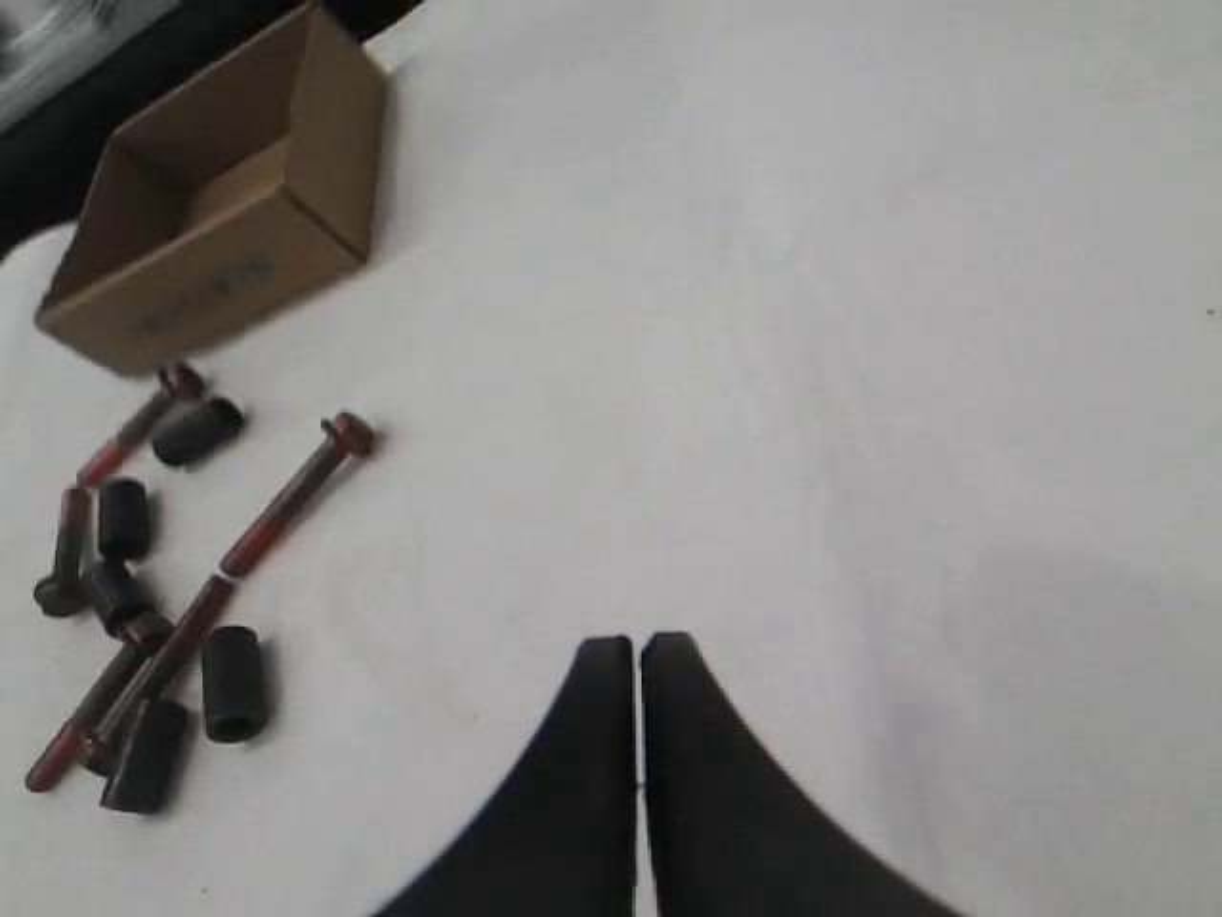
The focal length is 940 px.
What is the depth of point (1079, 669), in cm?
17.5
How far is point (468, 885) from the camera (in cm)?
7.0
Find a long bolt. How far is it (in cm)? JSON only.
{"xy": [296, 493], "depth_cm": 32.5}
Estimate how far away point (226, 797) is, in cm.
28.0
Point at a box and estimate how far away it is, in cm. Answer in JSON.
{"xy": [212, 287], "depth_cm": 39.9}
